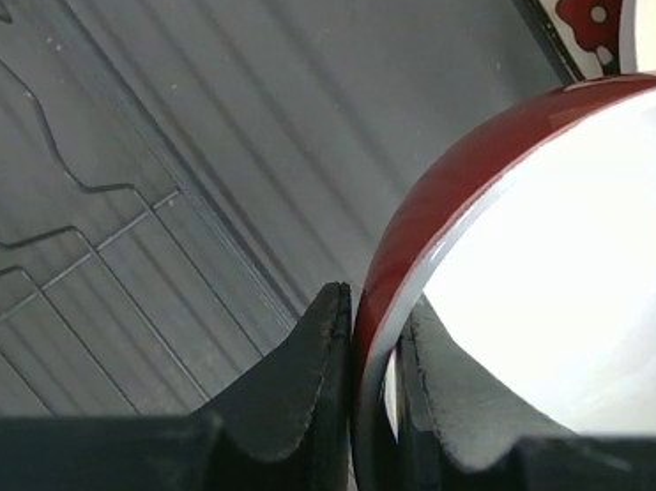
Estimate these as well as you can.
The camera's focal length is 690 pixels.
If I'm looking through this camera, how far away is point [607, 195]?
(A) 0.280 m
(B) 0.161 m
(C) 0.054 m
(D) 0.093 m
B

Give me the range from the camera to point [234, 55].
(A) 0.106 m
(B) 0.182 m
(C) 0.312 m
C

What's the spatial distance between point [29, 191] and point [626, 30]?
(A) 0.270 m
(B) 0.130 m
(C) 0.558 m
A

